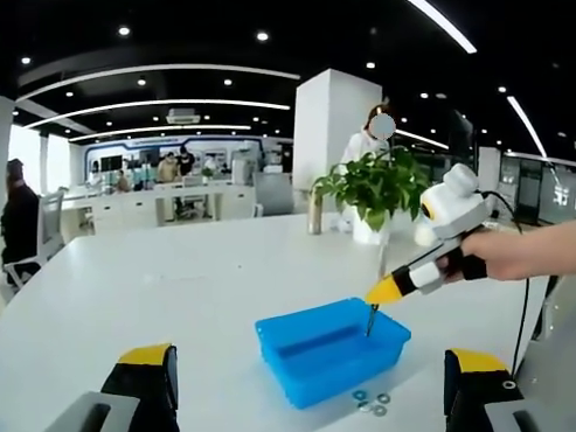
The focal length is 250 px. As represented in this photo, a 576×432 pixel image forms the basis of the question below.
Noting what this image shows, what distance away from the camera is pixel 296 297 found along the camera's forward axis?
1.535ft

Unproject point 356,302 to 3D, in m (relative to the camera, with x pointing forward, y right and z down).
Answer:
(0.351, 0.105, 0.134)

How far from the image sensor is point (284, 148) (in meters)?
5.146

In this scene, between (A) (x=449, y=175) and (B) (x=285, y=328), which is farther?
(B) (x=285, y=328)

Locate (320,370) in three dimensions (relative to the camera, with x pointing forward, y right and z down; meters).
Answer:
(0.266, 0.037, 0.196)

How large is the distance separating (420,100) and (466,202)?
14.318ft

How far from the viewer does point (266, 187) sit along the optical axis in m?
2.775

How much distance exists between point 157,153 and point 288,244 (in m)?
5.158

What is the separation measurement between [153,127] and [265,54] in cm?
349.4

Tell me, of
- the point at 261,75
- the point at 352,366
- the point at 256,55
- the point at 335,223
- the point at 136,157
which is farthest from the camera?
the point at 136,157

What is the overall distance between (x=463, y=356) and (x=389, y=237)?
0.866 m

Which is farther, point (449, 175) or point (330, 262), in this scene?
point (330, 262)

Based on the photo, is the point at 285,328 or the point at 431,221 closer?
the point at 431,221

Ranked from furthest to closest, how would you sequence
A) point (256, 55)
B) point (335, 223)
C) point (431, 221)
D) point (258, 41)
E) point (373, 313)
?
point (256, 55) → point (258, 41) → point (335, 223) → point (373, 313) → point (431, 221)

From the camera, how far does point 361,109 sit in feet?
10.191

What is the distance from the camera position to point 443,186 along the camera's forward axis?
0.809 feet

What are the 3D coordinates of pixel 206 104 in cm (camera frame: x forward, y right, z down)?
(481.7, -183.9, -245.3)

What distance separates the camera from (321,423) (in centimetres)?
18.7

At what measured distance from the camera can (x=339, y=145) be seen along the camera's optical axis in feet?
10.222

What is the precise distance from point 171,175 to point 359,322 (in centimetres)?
478.3

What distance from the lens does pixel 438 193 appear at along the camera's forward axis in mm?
245

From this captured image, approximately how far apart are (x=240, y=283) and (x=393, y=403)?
40.0 cm

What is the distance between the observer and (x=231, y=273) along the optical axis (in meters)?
0.572
